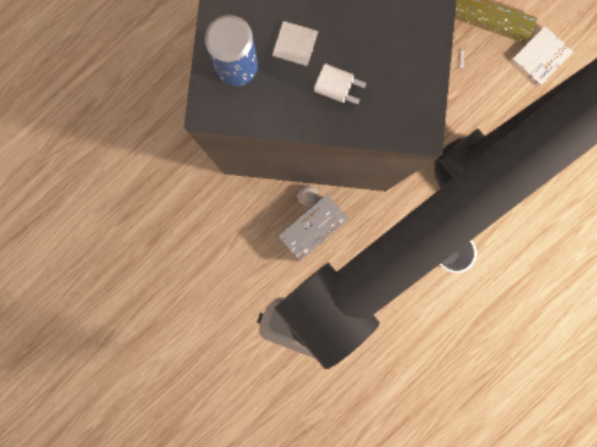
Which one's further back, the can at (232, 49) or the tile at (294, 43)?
the tile
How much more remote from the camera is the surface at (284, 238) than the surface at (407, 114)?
~46.9 cm
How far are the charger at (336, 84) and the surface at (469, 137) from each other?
~51.3 cm
